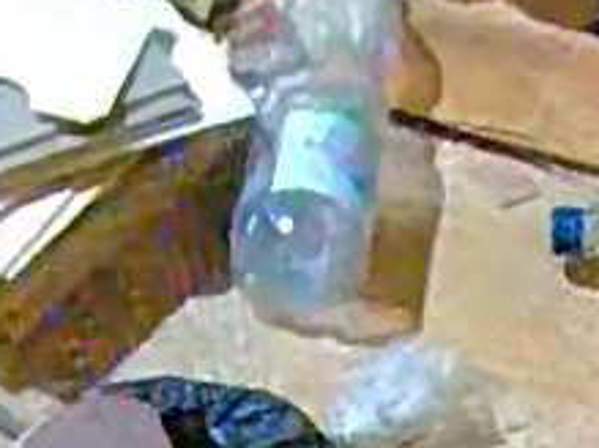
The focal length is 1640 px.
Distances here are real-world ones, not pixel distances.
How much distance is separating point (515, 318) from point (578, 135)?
0.285 metres

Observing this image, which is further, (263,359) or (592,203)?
(592,203)

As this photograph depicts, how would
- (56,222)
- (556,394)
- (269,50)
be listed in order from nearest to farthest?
(56,222) → (556,394) → (269,50)

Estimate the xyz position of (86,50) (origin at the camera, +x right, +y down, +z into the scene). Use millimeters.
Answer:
(-156, -127, 1195)

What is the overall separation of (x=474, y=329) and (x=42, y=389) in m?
0.275

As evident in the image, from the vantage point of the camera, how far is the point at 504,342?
1.031 meters

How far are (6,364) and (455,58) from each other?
475 mm

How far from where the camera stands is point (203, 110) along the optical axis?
102.3 cm

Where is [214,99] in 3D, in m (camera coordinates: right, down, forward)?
(-0.053, -0.078, 1.032)

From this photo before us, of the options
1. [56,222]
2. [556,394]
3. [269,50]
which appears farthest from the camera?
[269,50]

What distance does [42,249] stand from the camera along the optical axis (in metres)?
0.921

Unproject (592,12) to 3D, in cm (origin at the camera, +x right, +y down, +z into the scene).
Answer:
(22.1, -16.1, 126.8)

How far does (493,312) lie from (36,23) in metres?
0.404

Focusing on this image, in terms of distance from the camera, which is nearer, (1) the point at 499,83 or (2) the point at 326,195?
(2) the point at 326,195

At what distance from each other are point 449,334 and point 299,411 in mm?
127

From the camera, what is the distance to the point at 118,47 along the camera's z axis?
3.806 ft

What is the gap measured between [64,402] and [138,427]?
0.046 meters

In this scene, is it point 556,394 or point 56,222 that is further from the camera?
point 556,394

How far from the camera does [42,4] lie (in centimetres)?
117.2

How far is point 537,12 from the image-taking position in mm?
1274

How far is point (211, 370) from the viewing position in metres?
0.957

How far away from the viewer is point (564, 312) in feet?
3.470

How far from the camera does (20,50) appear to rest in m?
1.229
